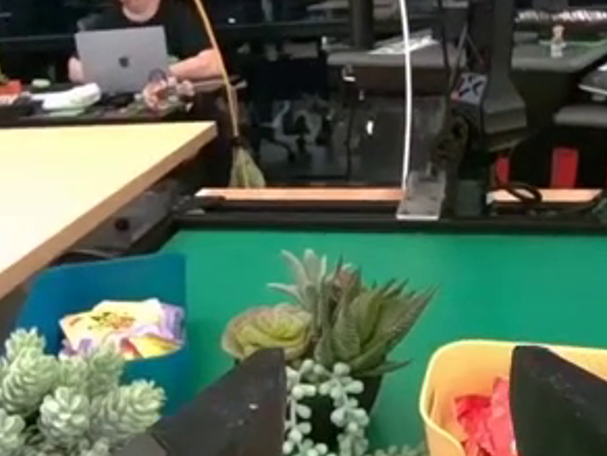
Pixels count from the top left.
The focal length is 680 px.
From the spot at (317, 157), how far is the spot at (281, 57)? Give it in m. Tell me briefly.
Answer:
Roughly 0.53 meters.
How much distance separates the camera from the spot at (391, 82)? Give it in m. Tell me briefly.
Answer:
1.21 meters from the camera.
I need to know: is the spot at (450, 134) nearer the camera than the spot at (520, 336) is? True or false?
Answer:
False
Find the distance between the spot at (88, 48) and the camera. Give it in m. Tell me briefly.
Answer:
2.57 meters from the camera.
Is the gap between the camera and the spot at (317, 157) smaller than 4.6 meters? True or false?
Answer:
True
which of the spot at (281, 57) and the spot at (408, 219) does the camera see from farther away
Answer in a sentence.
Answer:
The spot at (281, 57) sits farther back.
